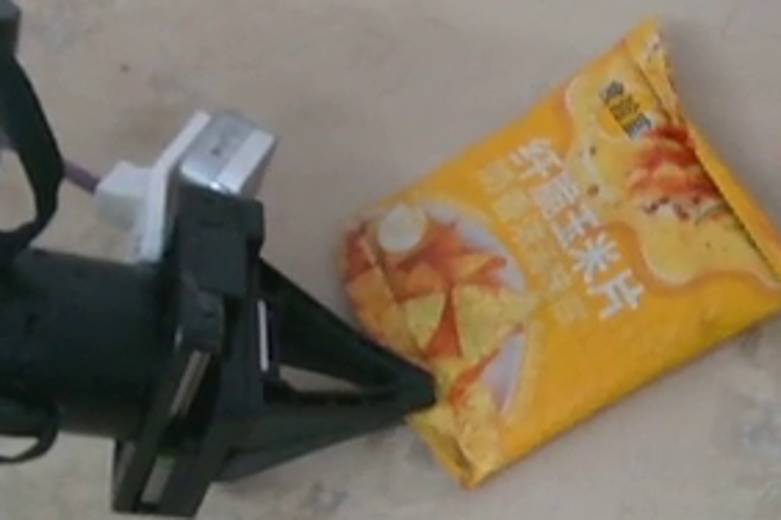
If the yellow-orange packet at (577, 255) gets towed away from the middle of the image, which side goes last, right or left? left
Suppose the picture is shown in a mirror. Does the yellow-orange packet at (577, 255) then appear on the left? yes
